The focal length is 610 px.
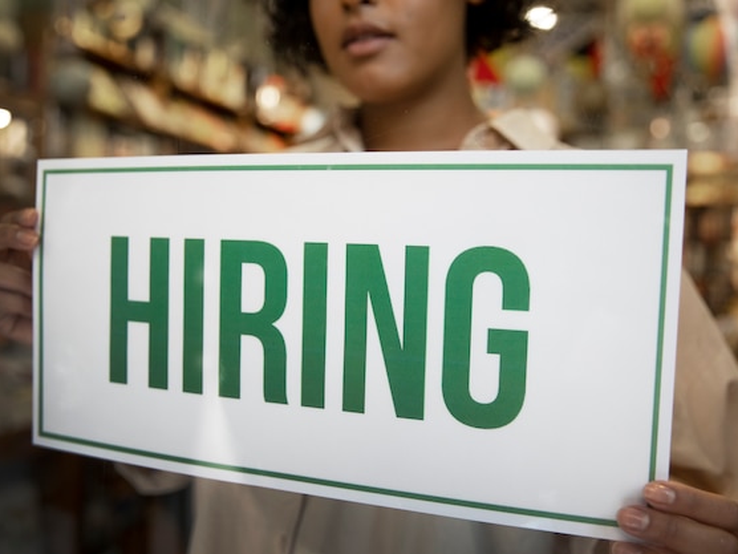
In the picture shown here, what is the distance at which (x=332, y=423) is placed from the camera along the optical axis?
427mm

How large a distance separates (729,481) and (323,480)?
0.92 ft

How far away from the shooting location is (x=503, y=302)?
0.39 metres

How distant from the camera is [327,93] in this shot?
464mm

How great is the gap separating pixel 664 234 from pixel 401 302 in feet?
0.54

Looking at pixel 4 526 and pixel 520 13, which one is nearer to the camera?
pixel 520 13

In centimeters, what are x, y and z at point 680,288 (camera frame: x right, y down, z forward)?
(20, 1, 40)

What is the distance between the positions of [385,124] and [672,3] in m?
0.24

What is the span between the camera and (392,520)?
0.45m

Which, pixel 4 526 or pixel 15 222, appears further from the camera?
pixel 4 526

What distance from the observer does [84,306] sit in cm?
50

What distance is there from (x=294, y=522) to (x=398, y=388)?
16 centimetres

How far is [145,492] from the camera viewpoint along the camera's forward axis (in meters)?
0.53

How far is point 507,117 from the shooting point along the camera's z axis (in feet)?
1.41

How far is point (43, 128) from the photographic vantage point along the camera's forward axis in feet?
2.01

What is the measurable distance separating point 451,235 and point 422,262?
1.0 inches

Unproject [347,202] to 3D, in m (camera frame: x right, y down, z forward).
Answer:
(-0.02, -0.05, 0.42)

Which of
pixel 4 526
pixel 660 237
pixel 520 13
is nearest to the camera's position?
pixel 660 237

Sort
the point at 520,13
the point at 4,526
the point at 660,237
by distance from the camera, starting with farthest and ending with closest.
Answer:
1. the point at 4,526
2. the point at 520,13
3. the point at 660,237

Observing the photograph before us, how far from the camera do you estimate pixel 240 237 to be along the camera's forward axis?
1.44 feet

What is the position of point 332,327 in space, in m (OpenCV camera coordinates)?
(-0.03, 0.03, 0.42)

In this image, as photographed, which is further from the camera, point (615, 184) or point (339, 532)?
point (339, 532)

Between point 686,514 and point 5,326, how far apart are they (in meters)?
0.57
